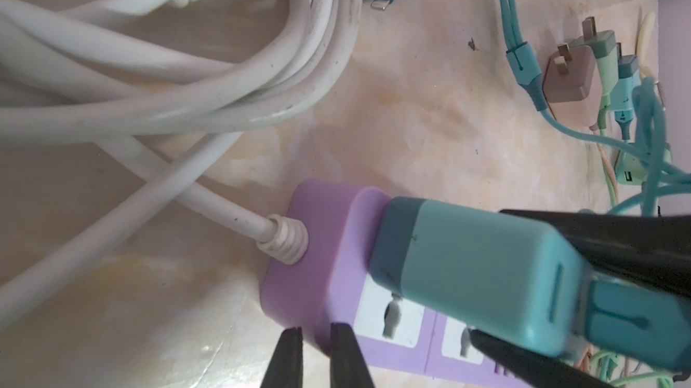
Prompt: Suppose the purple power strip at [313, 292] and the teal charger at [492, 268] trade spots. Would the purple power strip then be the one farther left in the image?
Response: no

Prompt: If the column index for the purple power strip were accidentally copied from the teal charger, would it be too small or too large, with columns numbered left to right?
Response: too large

